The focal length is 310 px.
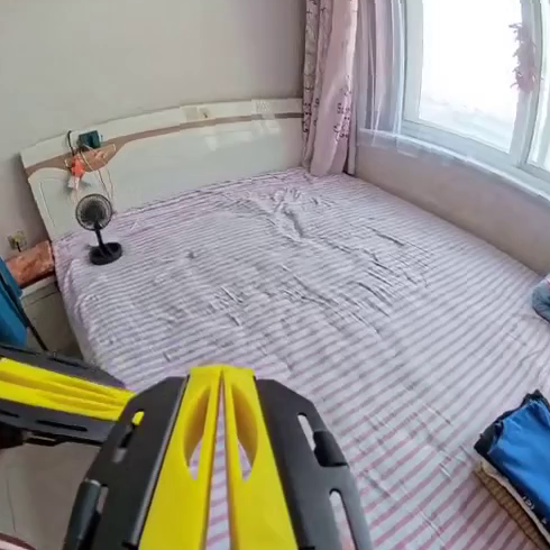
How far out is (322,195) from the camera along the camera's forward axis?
7.407ft

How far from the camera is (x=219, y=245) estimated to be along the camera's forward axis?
5.427ft

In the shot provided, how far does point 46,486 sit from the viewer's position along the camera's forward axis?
3.304 feet

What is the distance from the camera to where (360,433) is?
0.77 m

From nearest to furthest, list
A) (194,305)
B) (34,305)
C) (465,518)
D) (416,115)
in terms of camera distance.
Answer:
(465,518)
(194,305)
(34,305)
(416,115)

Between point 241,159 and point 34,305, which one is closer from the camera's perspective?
point 34,305

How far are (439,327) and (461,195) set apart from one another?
125.9 cm

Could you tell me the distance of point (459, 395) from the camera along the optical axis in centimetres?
88.7

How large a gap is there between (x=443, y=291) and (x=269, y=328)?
83.4 cm

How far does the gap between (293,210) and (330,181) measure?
27.47 inches

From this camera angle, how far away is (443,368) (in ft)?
3.23

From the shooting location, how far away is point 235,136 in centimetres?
234.7

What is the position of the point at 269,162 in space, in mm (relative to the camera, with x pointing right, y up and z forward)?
(-20, 932, 2592)

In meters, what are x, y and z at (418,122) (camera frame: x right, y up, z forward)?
(1.150, 1.260, 2.352)

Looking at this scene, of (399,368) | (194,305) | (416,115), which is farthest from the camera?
(416,115)

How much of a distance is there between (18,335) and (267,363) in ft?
3.79

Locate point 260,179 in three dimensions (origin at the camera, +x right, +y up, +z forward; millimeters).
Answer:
(-93, 760, 2499)

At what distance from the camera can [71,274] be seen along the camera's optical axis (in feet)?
4.78

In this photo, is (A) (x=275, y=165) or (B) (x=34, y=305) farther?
(A) (x=275, y=165)

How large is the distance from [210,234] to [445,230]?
144.6 centimetres

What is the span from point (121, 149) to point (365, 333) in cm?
186.2

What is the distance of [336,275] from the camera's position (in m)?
1.43
